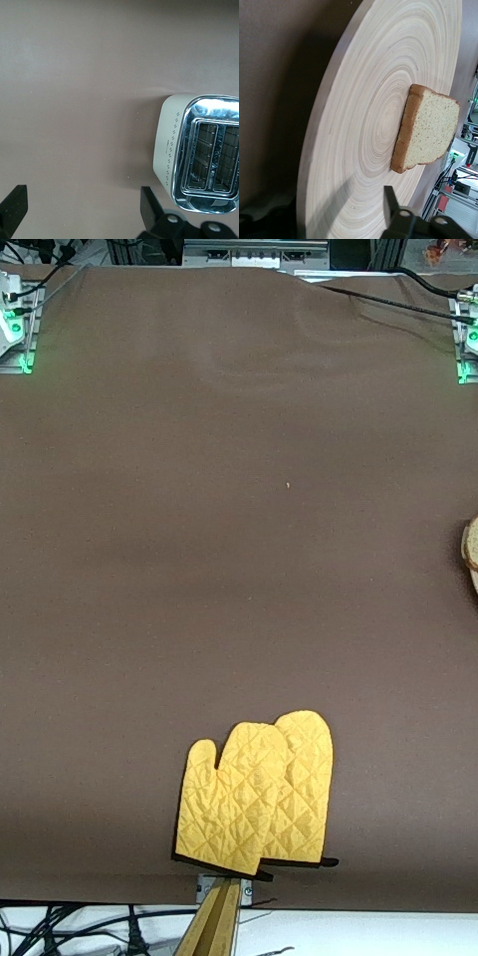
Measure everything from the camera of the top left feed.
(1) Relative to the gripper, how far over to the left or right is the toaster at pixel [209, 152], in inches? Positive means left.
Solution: -10
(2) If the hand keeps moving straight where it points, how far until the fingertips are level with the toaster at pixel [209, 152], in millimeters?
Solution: 228
